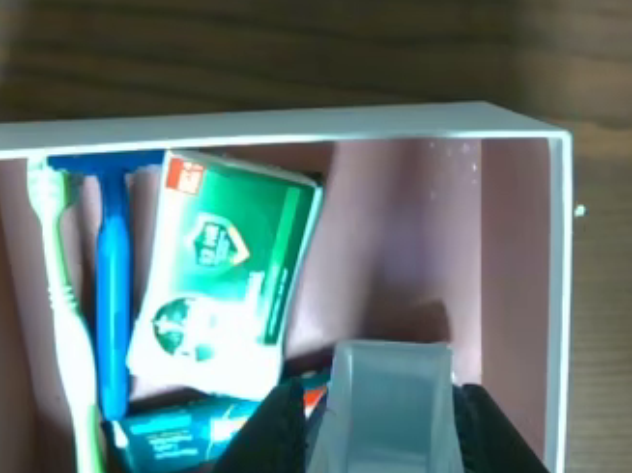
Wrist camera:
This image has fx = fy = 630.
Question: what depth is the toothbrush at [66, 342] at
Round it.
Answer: 25 cm

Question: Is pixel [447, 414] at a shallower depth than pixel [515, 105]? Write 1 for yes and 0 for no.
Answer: 1

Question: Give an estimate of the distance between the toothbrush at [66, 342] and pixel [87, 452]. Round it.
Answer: 5 cm

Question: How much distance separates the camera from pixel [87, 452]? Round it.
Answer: 26 cm

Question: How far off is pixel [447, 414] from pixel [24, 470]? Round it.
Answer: 23 cm

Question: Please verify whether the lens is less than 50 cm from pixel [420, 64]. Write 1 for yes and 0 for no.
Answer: 1

